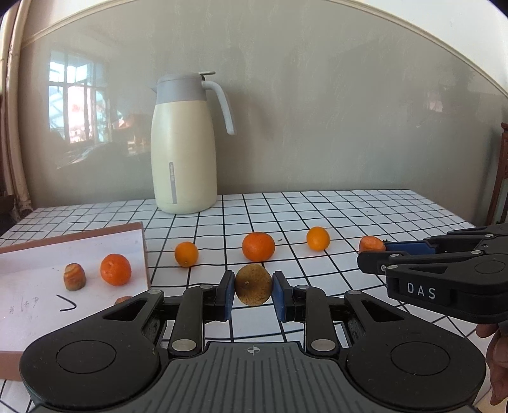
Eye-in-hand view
Query: In this image, is the small orange fruit seen at (x=186, y=251) narrower than 45 mm? Answer yes or no.
Result: Yes.
Query: how far away is the small orange fruit seen at (x=186, y=251) from the camera in this shot
Use millimetres. Roughly is fine. Number only.
Result: 291
